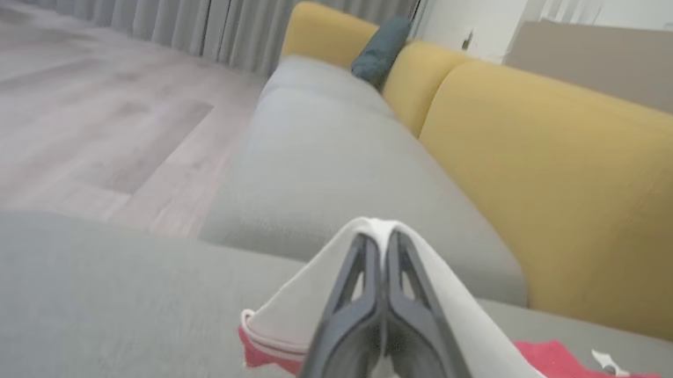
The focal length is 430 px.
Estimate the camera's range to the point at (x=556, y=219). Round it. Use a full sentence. The depth of the point at (x=556, y=219) is 78 cm.
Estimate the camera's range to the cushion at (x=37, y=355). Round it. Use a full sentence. The depth of the cushion at (x=37, y=355) is 29 cm.
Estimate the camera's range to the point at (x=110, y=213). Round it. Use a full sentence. The depth of the point at (x=110, y=213) is 118 cm.
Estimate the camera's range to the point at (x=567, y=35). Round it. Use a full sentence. The depth of the point at (x=567, y=35) is 143 cm.
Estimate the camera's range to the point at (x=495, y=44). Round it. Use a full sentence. The depth of the point at (x=495, y=44) is 198 cm.
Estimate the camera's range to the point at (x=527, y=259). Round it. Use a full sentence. The depth of the point at (x=527, y=259) is 83 cm.
